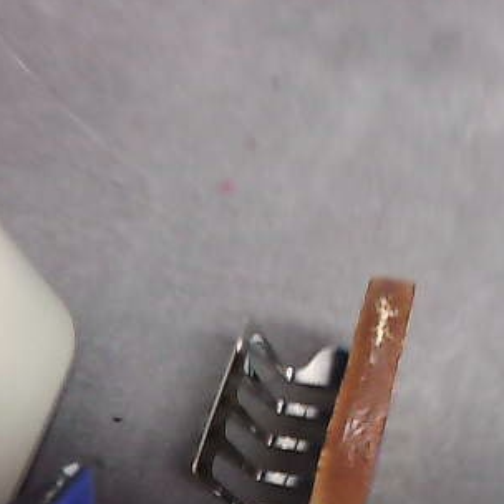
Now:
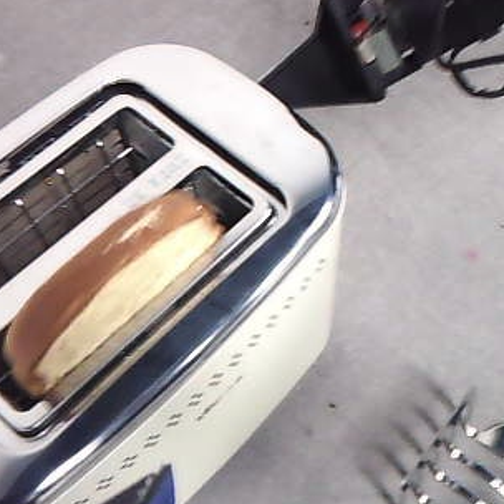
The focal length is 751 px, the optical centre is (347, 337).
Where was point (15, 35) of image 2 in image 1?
out of view
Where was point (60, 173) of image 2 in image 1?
out of view
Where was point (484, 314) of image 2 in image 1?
[263, 243]
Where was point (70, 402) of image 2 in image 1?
out of view
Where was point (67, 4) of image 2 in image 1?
out of view
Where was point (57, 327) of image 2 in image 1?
out of view
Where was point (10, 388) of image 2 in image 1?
out of view
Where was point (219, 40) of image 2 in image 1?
out of view
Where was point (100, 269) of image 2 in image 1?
out of view
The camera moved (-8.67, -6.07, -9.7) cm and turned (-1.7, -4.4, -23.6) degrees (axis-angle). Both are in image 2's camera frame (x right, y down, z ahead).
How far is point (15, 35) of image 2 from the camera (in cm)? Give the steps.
In image 1: out of view, so can't triangulate
Depth ≈ 62.1 cm
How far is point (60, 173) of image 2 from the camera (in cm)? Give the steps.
In image 1: out of view, so can't triangulate
Depth ≈ 37.5 cm
